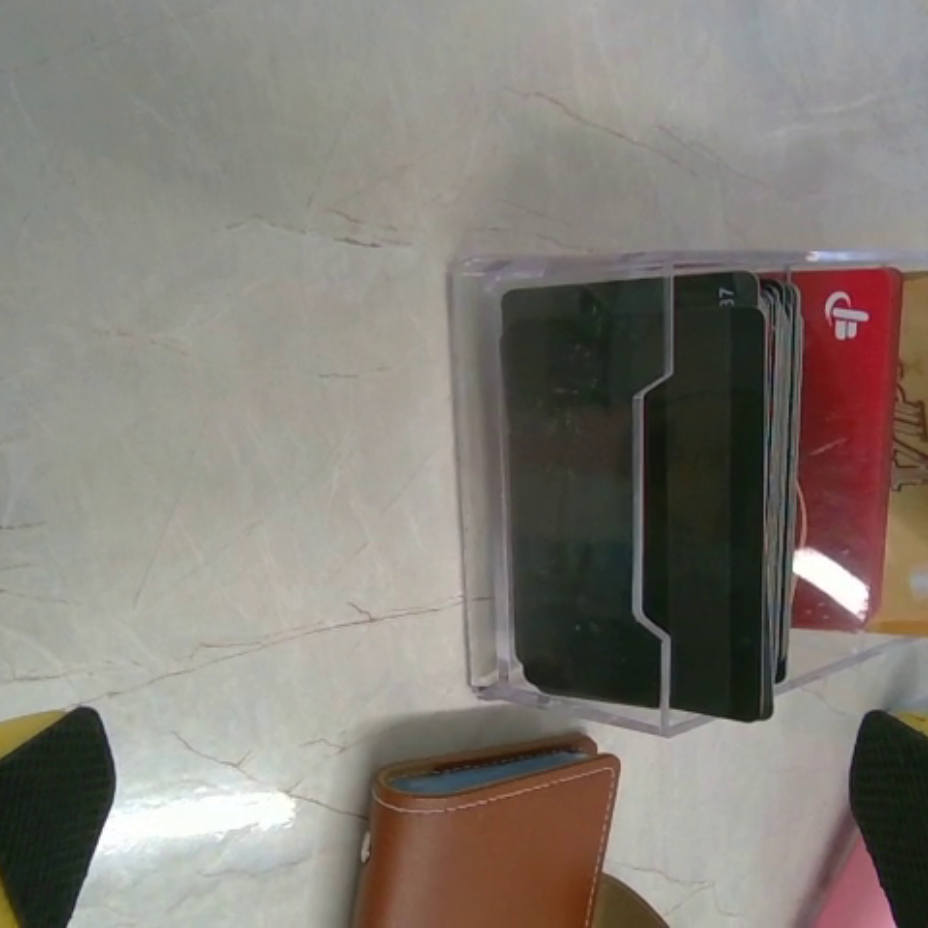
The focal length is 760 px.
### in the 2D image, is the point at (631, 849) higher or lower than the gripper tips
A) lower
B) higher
A

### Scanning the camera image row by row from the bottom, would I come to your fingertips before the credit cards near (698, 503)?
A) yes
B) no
A

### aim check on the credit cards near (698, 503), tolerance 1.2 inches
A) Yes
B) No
B

